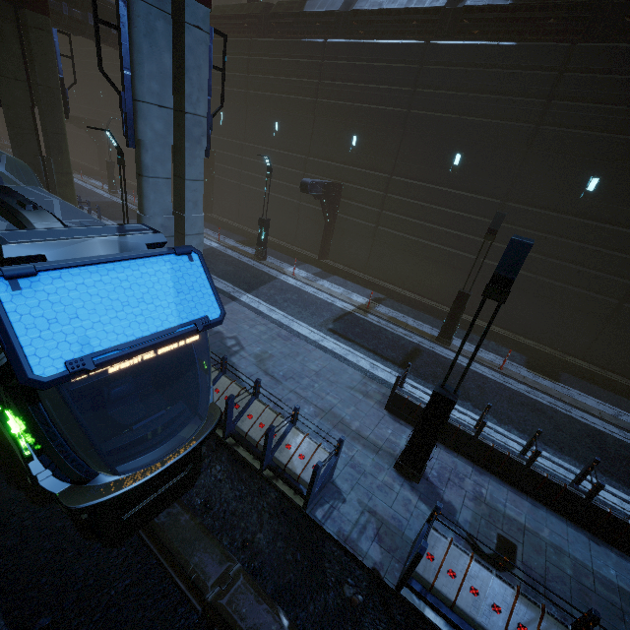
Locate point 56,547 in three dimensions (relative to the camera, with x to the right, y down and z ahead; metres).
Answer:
(-4.84, 4.37, 5.91)

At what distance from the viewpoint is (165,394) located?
21.0 ft

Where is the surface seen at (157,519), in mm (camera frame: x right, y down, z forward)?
(-3003, 3883, 5988)

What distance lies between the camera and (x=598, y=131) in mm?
12734

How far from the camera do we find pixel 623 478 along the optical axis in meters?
8.73

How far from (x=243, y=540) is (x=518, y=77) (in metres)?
19.3

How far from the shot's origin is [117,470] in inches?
180

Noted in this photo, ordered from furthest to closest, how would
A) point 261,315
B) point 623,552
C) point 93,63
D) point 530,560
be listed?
point 93,63 → point 261,315 → point 623,552 → point 530,560

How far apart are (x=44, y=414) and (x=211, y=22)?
95.0 feet

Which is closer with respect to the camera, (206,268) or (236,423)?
(206,268)

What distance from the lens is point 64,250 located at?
13.0 ft

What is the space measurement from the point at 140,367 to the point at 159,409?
905 mm

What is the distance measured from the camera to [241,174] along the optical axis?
23984 millimetres

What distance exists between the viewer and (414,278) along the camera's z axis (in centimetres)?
1872

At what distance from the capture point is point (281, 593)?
582 cm

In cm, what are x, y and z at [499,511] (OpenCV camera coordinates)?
(417, 443, 711)

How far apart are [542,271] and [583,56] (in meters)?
8.42

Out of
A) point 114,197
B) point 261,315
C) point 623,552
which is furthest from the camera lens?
point 114,197

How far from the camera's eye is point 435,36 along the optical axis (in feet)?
49.6

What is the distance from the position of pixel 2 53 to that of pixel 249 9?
1493 cm

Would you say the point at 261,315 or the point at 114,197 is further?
the point at 114,197

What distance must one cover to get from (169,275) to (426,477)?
23.6ft

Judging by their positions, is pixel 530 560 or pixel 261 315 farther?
pixel 261 315
